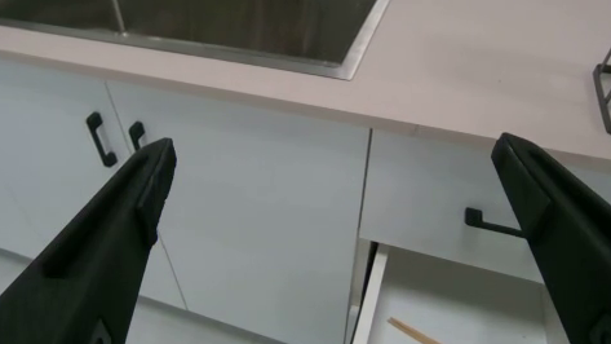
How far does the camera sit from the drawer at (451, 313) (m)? Around 0.738 m
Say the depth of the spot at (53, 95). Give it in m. Around 0.643 m
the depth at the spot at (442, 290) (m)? Around 0.767 m
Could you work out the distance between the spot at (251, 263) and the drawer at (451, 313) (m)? Around 0.366 m
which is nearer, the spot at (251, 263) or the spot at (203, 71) The spot at (203, 71)
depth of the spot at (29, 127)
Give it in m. Around 0.714 m
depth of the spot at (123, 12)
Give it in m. Around 0.995 m
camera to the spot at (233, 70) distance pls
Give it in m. Around 0.553 m
